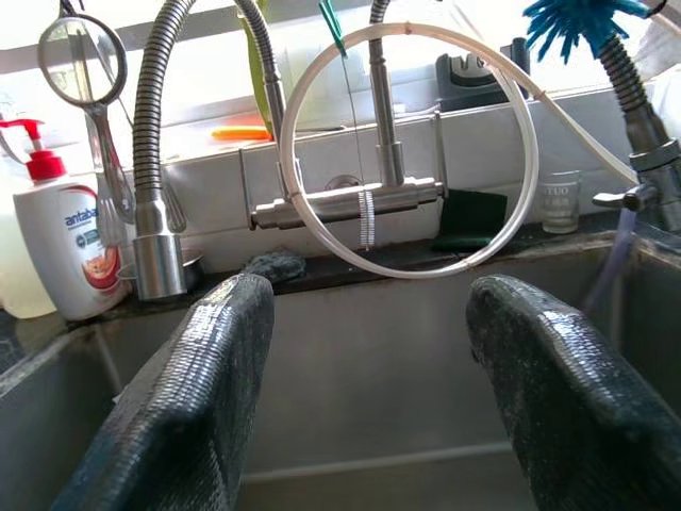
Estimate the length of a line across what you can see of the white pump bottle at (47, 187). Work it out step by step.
Real span ≈ 19.8 cm
Endpoints: (20, 119), (98, 313)
Span in pixels = √((98 − 20)² + (313 − 119)²) = 209 px
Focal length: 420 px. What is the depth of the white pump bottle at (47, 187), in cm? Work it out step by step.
Depth = focal length × real span / span in pixels = 420 × 19.8 / 209 = 39.8 cm
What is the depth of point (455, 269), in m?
0.392
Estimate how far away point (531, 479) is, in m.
0.073
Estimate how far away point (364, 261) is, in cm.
38.7
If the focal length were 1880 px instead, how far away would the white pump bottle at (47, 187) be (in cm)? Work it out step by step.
Depth = focal length × real span / span in pixels = 1880 × 19.8 / 209 = 178.1 cm
